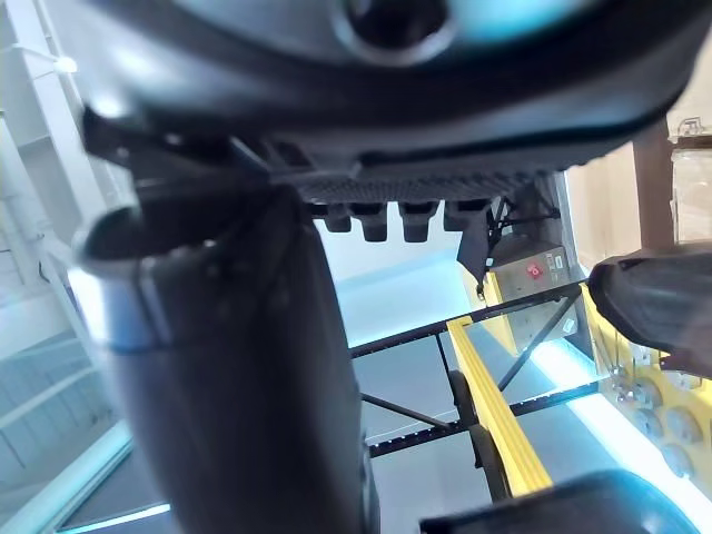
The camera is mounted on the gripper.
[request] Give me the depth of the spot at pixel (313, 157).
[reply] 6.7 centimetres
[request] Please estimate how far the spot at pixel (475, 157) lies from the spot at pixel (313, 157).
[reply] 3.3 centimetres
[request] Is the spot at pixel (149, 261) or is the spot at pixel (332, 339) the farther one from the camera?
[reply] the spot at pixel (332, 339)
[request] Report the depth value at the spot at pixel (507, 131).
[reply] 6.2 centimetres
